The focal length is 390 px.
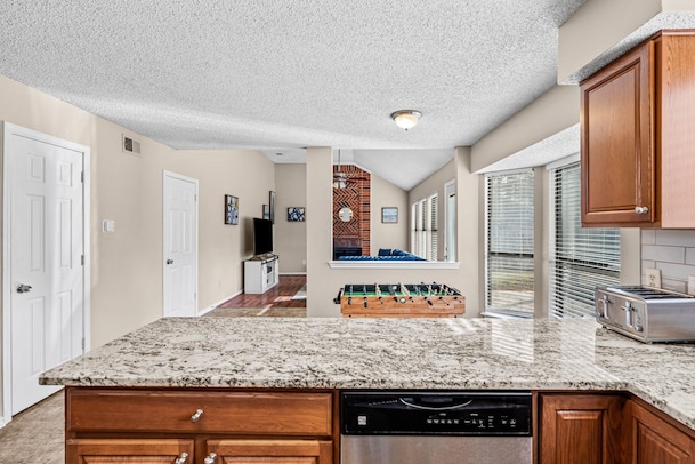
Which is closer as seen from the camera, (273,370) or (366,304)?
(273,370)

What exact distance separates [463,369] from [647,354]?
0.71 meters

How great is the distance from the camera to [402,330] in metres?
1.73

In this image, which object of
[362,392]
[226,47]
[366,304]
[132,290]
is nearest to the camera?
[362,392]

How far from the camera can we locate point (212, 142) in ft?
14.9

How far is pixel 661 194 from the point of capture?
1.28 metres

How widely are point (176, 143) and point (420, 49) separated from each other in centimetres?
348

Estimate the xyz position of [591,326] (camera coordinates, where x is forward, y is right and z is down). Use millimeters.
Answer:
(1803, 1146, 442)

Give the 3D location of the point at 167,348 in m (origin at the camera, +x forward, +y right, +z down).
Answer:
(1.50, -0.69, 0.44)

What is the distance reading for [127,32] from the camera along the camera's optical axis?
2018 mm

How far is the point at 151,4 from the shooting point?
175 cm

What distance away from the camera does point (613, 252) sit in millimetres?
2805

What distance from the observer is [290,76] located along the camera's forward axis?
2587 millimetres

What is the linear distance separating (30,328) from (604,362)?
3.51 metres

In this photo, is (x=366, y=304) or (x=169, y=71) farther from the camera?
(x=366, y=304)

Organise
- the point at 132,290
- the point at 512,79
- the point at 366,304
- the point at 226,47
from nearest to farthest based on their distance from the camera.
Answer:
the point at 226,47
the point at 512,79
the point at 366,304
the point at 132,290

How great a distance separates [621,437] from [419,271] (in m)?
3.39

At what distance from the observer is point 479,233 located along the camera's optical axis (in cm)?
465

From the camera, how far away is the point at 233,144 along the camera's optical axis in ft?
15.4

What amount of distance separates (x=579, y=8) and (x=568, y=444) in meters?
1.75

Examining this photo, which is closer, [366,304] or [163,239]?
[366,304]

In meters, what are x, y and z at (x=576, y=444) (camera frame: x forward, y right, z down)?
(1.19, 0.71, 0.66)

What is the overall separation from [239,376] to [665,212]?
4.90ft
